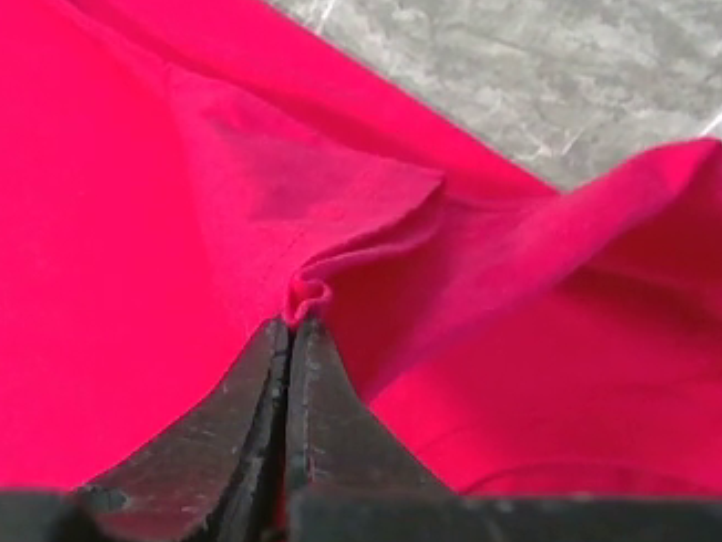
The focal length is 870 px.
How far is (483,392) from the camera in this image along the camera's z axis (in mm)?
315

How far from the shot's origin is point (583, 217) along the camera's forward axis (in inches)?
9.90

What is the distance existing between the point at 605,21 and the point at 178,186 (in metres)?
0.19

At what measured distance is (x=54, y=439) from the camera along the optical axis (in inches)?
14.32

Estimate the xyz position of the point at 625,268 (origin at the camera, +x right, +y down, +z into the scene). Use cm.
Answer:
(9.0, -0.1, 30.0)

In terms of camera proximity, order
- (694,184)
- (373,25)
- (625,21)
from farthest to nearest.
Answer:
(373,25), (625,21), (694,184)

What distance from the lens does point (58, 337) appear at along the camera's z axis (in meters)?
0.37

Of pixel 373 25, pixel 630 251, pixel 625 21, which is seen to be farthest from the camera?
pixel 373 25

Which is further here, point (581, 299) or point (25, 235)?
point (25, 235)

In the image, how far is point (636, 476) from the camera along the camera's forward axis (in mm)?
295

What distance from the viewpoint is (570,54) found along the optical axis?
339 millimetres

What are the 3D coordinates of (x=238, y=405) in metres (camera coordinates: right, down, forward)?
(-0.015, 0.016, 0.103)

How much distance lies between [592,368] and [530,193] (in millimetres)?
67

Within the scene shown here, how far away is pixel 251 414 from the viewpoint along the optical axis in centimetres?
10.1

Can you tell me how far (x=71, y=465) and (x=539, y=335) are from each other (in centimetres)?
19.7

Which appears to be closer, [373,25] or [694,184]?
[694,184]

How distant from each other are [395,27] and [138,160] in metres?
0.13

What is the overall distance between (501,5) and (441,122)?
0.06m

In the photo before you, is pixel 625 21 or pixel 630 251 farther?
pixel 625 21

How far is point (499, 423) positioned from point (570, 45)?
0.15m

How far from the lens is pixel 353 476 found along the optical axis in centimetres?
8.3

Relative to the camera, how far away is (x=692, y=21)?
0.33 meters

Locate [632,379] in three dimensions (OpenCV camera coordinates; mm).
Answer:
(93, 37, 303)
